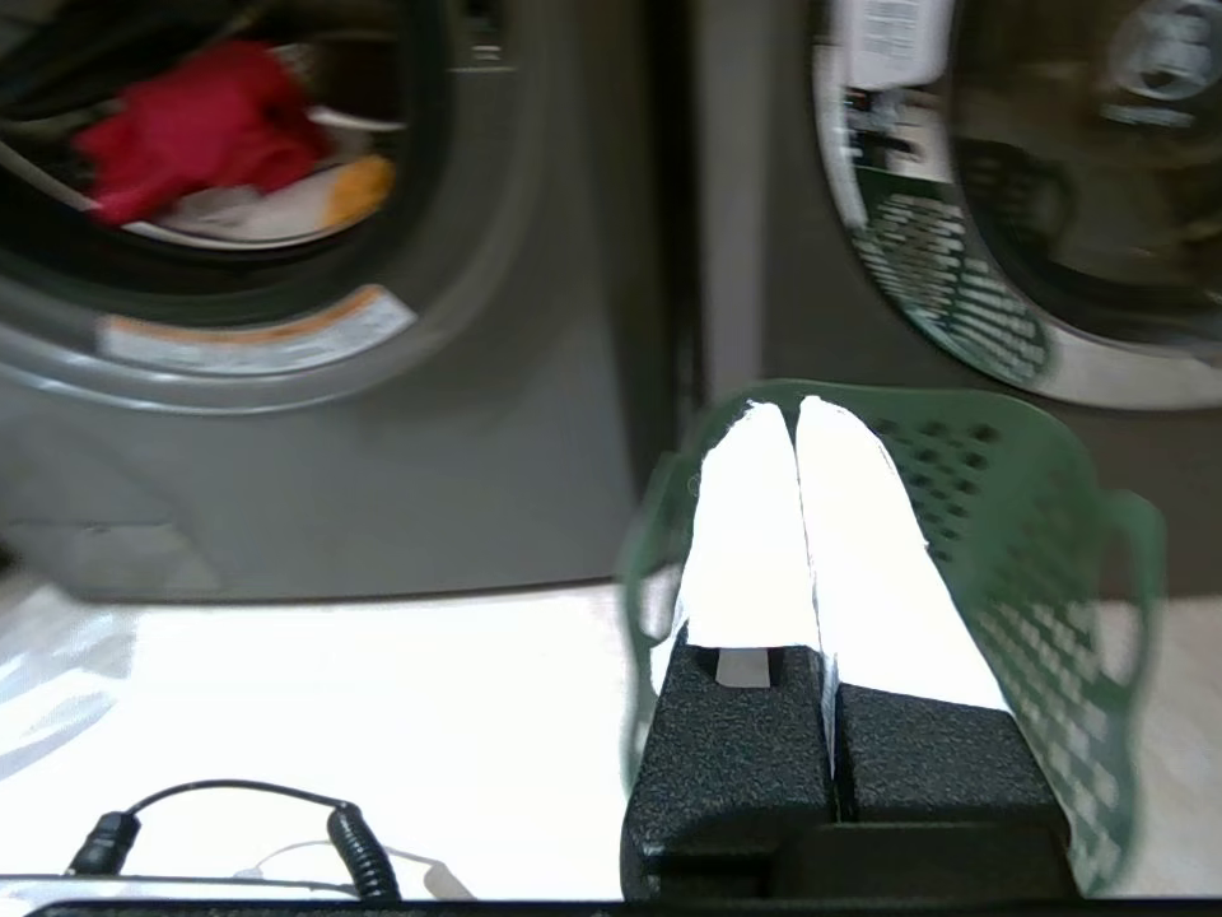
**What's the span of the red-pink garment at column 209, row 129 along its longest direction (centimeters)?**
18.2cm.

